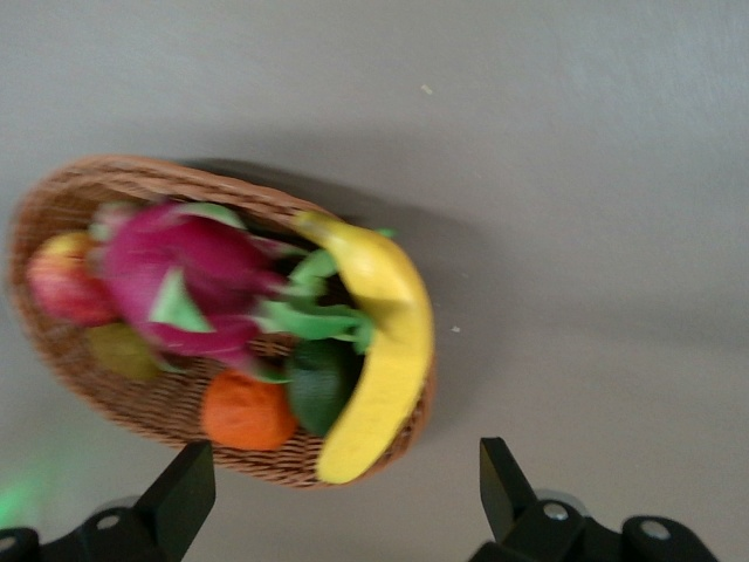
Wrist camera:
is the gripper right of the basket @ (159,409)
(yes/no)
yes
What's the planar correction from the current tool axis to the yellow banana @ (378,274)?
right: 1.3 centimeters, up: 5.4 centimeters
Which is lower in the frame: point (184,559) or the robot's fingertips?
point (184,559)
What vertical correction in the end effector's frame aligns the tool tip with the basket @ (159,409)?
down: 8.1 centimeters
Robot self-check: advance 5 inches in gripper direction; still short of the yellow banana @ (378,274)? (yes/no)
no
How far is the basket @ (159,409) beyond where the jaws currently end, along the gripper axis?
~23.4 centimeters
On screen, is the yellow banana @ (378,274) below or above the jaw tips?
above
